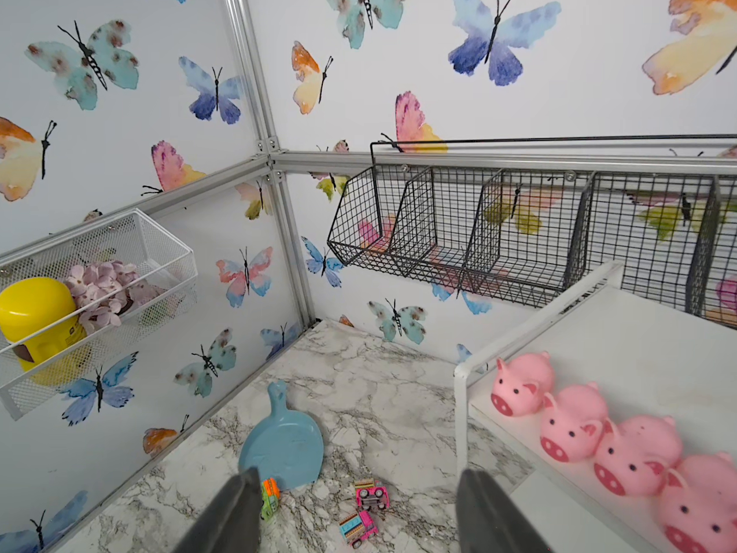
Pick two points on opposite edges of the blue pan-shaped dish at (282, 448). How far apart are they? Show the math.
Physical size ~ 13.3 cm
Edges: (256, 425), (323, 453)
Apparent size = sqrt((323 - 256)**2 + (453 - 425)**2) = 73 px
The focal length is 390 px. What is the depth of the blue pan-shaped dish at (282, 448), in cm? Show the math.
Depth = focal length * physical size / apparent size = 390 * 13.3 / 73 = 71.1 cm
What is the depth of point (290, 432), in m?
0.70
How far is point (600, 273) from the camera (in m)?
0.35
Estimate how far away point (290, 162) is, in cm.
80.1
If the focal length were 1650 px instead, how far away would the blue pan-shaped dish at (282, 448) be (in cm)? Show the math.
Depth = focal length * physical size / apparent size = 1650 * 13.3 / 73 = 300.6 cm
